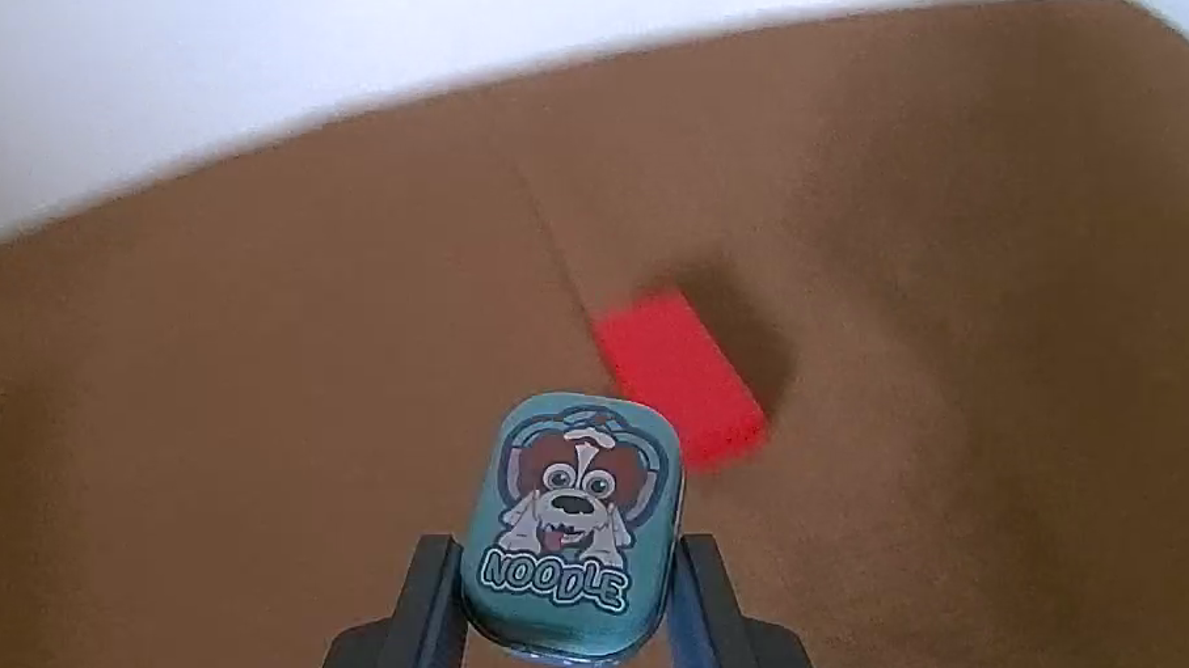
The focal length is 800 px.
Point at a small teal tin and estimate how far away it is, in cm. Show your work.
Location: (578, 528)
Edges: (471, 514), (675, 544)
Apparent size = sqrt((675 - 471)^2 + (544 - 514)^2) = 206 px
Real size: about 2.9 cm
Depth = focal length * real size / apparent size = 800 * 2.9 / 206 = 11.3 cm
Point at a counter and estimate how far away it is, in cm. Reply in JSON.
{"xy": [1034, 512], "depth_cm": 18.5}
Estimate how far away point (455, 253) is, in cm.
29.5
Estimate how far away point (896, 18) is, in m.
0.377
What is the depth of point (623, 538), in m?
0.109
